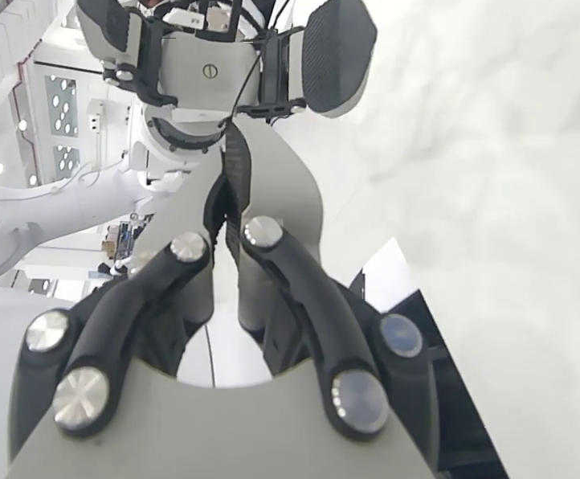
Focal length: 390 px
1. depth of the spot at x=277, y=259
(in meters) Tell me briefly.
From the lens, the spot at x=277, y=259 is about 0.087 m away.
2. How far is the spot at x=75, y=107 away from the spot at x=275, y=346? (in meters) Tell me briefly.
The distance from the spot at x=75, y=107 to the spot at x=275, y=346 is 6.078 m.
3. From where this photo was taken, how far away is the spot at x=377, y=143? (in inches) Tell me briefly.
The range from the camera to the spot at x=377, y=143 is 12.7 in.
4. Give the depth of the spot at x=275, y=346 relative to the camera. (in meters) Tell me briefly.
In this image, the depth of the spot at x=275, y=346 is roughly 0.095 m.
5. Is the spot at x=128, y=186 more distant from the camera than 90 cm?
no
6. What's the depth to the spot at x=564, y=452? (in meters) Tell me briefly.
The estimated depth of the spot at x=564, y=452 from the camera is 0.206 m.
